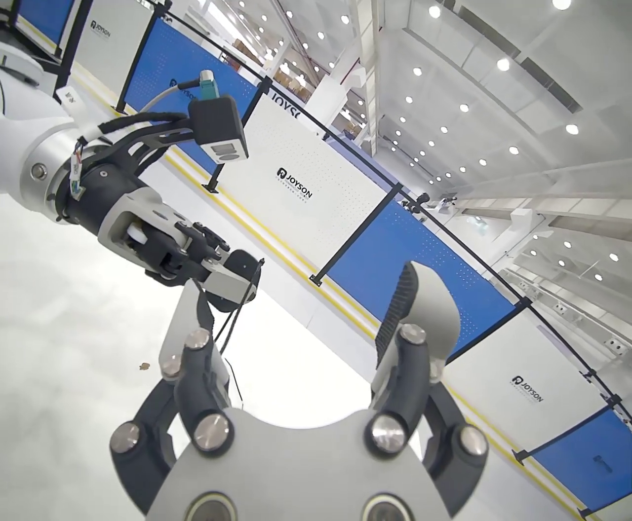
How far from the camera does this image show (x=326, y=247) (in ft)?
7.293

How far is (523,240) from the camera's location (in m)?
4.861

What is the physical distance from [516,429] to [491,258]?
411.7 cm

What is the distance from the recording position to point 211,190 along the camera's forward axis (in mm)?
2365

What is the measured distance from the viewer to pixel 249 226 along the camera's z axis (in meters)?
2.326

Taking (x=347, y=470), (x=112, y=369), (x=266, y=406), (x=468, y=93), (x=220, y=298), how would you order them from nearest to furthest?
(x=347, y=470) → (x=220, y=298) → (x=112, y=369) → (x=266, y=406) → (x=468, y=93)

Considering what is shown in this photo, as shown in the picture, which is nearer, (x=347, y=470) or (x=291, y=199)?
(x=347, y=470)

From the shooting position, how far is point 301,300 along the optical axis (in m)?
2.076

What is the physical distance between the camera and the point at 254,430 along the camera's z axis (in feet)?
0.199

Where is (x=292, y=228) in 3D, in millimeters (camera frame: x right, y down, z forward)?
(-121, -310, 2262)

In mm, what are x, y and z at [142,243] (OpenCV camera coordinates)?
(-117, -14, 174)

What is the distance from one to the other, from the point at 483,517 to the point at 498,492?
1.576 ft

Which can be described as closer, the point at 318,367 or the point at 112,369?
the point at 112,369

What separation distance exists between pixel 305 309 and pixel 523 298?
6.235ft

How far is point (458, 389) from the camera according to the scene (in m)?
2.367

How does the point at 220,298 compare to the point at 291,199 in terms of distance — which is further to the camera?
the point at 291,199

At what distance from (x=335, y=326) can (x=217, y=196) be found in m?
1.671

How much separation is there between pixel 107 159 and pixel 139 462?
8.22 inches

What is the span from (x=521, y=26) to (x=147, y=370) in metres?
5.298

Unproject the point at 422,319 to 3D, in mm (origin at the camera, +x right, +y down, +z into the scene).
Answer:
(42, 21, 85)

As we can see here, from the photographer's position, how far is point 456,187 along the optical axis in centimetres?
674.4

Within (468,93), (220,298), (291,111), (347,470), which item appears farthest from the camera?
(468,93)

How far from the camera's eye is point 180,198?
6.648ft
